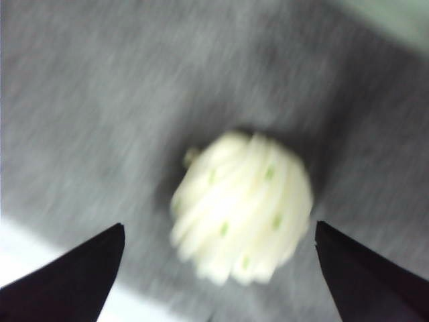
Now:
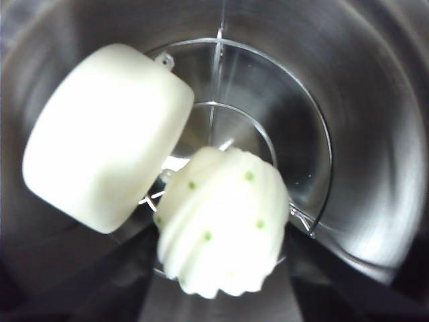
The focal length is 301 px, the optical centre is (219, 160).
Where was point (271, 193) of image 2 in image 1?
moved
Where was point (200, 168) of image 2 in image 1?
moved
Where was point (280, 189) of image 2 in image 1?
moved
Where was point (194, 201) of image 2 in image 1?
moved
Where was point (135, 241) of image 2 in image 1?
on the gripper
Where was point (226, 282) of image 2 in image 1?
moved
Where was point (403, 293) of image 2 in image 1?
on the gripper
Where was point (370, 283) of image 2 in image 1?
on the gripper
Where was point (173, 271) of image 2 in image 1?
moved
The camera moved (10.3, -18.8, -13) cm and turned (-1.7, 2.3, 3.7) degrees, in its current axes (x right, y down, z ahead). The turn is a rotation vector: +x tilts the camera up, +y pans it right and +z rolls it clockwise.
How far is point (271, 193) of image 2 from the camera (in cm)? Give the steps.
In image 1: it moved, so can't triangulate
Estimated depth ≈ 11.2 cm
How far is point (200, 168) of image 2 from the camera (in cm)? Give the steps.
In image 1: it moved, so can't triangulate
Estimated depth ≈ 11.1 cm
